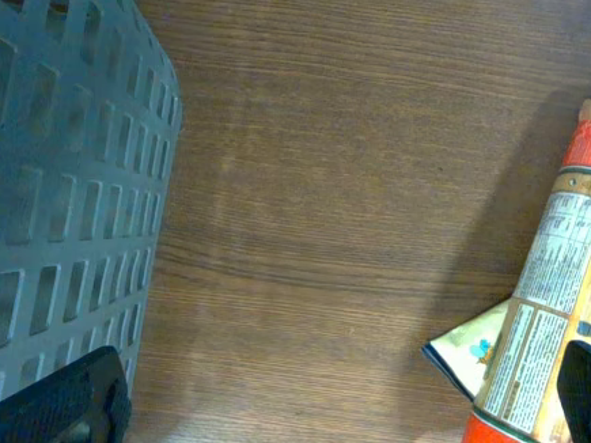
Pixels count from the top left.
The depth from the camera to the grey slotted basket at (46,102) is 0.177 m.
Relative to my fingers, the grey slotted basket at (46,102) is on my left.
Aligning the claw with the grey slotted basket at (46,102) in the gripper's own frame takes 0.121 m to the left and 0.034 m up.
